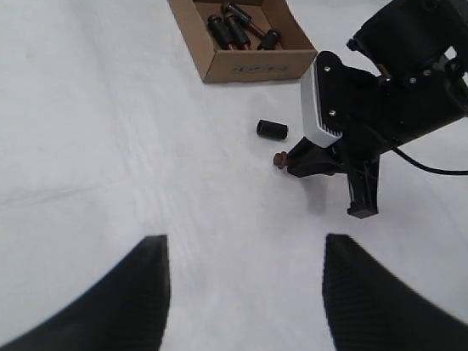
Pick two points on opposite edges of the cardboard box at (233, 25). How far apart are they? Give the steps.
Actual span ≈ 15.8 cm
Edges: (178, 25), (298, 25)
Span in pixels = 298 - 178 = 120 px
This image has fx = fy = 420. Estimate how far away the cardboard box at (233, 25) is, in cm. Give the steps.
Depth = focal length · actual span / span in pixels = 420 · 15.8 / 120 = 55.3 cm
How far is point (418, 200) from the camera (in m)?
0.525
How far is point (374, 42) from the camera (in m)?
0.303
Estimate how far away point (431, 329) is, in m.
0.071
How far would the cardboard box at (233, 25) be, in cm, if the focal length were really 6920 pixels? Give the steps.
Depth = focal length · actual span / span in pixels = 6920 · 15.8 / 120 = 911.1 cm
